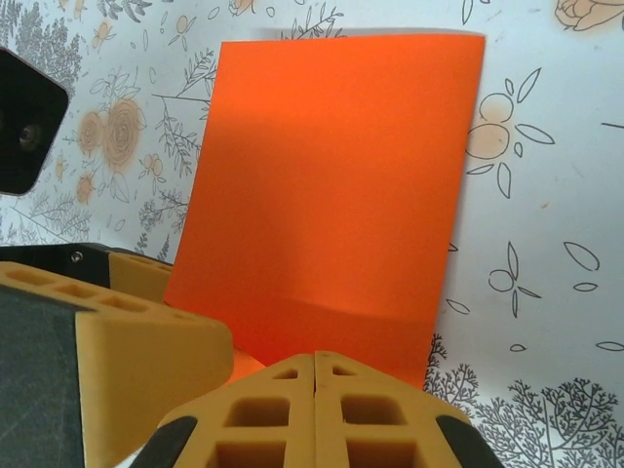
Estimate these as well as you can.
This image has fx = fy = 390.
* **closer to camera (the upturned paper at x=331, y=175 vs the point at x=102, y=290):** point at x=102, y=290
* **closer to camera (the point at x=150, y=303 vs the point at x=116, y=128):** point at x=150, y=303
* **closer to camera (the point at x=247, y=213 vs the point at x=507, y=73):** point at x=507, y=73
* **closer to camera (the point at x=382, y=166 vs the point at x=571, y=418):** point at x=571, y=418
